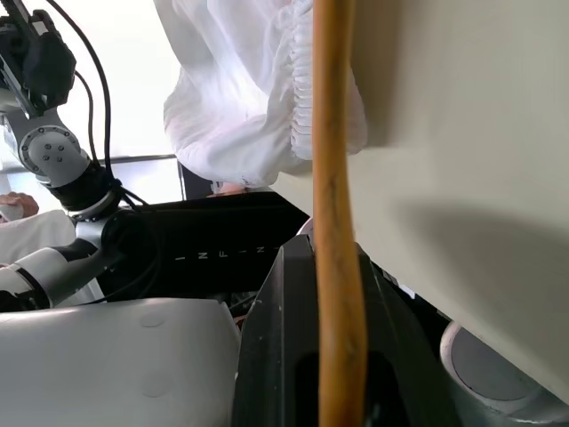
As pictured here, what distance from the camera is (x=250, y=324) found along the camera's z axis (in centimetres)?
6.5

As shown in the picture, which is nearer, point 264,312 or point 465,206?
point 264,312

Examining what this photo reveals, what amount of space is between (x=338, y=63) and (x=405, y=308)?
4.7 centimetres

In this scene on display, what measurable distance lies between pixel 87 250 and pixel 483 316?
40.4 centimetres

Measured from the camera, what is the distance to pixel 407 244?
0.118 metres

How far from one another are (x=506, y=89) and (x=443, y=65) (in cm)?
1.7

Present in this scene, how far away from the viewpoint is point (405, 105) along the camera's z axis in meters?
0.097

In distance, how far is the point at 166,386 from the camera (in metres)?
0.201

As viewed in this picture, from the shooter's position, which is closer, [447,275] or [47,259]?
[447,275]

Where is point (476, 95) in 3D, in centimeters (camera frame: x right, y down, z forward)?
(4.3, -2.6, 7.7)

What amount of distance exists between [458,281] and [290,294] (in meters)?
0.065

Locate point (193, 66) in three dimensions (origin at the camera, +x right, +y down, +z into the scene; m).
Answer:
(-0.060, -0.099, 0.236)

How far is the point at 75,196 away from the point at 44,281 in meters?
0.096

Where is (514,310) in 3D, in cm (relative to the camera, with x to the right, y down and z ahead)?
(6.1, 2.6, 9.0)

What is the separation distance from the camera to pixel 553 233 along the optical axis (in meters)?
0.074

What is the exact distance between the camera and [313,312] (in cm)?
6.3

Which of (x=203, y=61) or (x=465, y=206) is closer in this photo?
(x=465, y=206)

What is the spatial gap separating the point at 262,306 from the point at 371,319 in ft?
0.066

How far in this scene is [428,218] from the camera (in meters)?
0.104

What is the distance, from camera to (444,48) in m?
0.080

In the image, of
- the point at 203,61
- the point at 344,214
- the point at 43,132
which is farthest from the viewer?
the point at 43,132

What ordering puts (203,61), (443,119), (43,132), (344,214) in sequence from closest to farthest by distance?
(344,214) → (443,119) → (203,61) → (43,132)

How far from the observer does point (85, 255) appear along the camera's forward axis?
38.9cm
